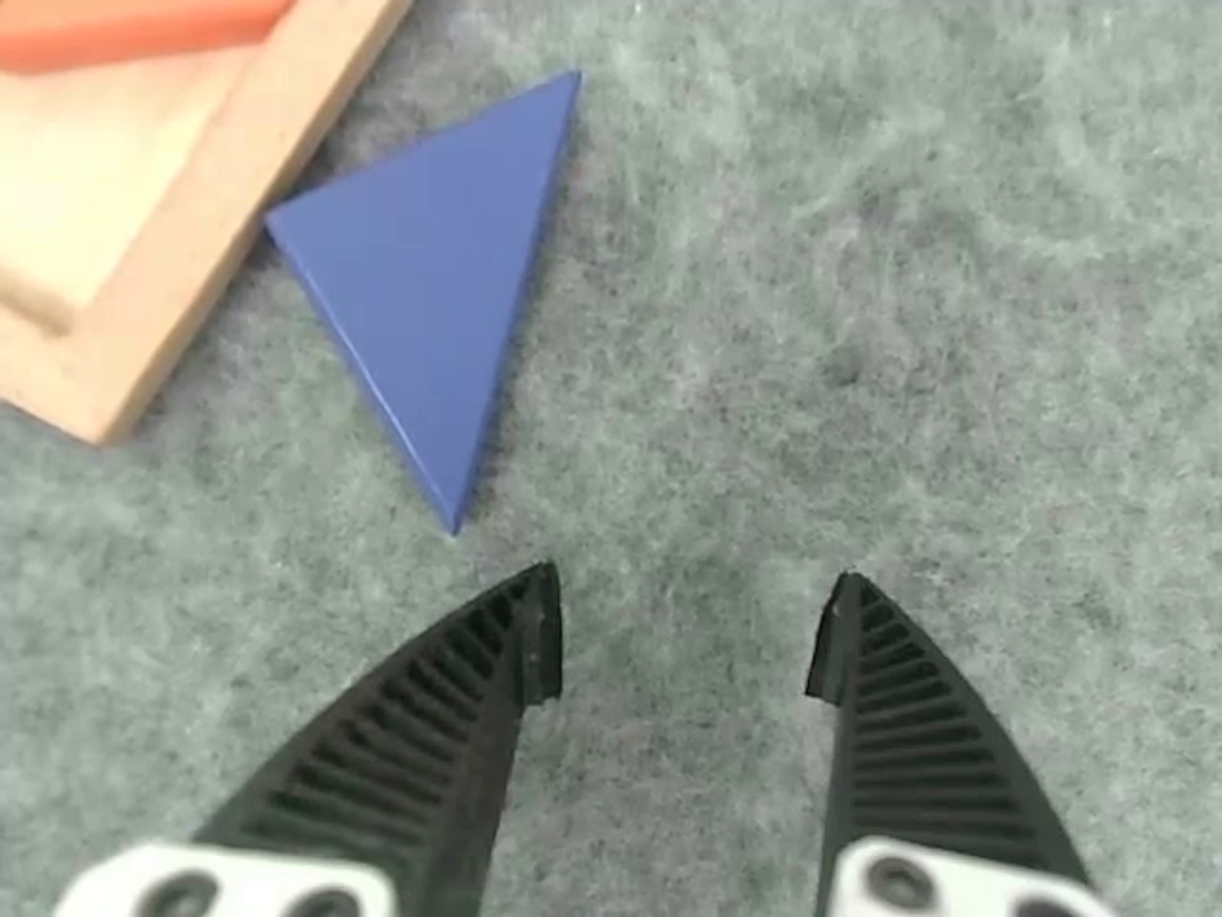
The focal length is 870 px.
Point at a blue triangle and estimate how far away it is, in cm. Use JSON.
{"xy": [409, 249], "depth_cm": 11.3}
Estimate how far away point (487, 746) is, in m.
0.090
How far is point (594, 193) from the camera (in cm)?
13.0
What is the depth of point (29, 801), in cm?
11.5
